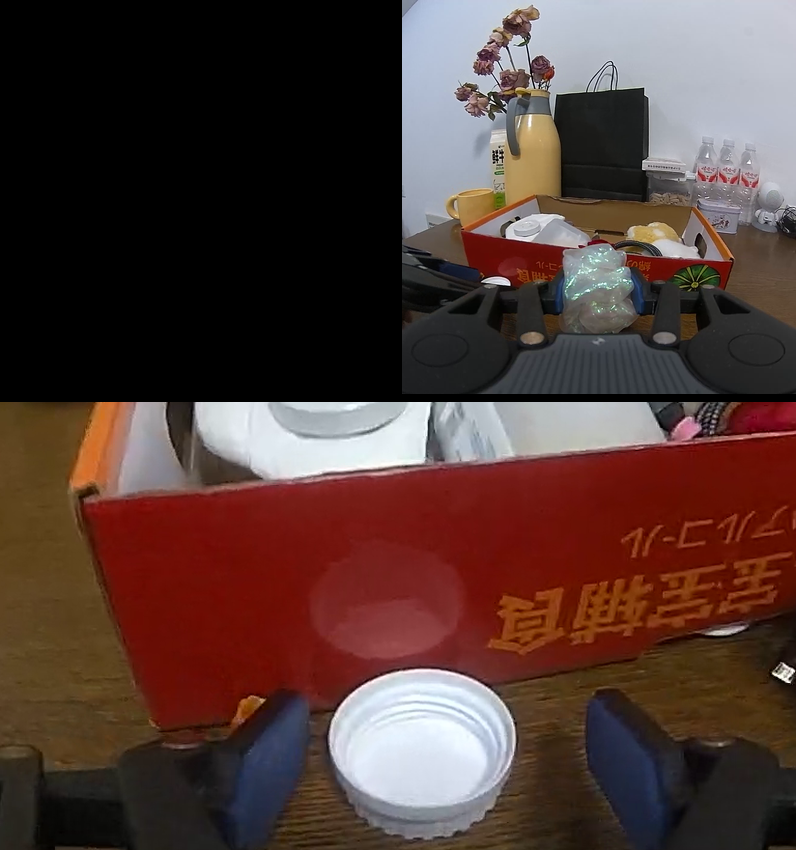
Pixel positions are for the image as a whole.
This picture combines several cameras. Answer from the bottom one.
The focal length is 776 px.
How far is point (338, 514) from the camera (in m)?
0.153
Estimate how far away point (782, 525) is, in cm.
18.8
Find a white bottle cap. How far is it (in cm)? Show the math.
Pixel: (422, 751)
Edges: (328, 753), (515, 753)
Size in the image = 515 - 328 = 187 px
Actual size ≈ 4.0 cm
Distance = focal length · actual size / size in the image = 776 · 4.0 / 187 = 16.6 cm
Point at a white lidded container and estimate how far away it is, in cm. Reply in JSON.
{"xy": [328, 403], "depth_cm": 21.1}
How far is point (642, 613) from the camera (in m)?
0.193
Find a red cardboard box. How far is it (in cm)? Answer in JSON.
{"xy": [556, 559], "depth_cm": 17.4}
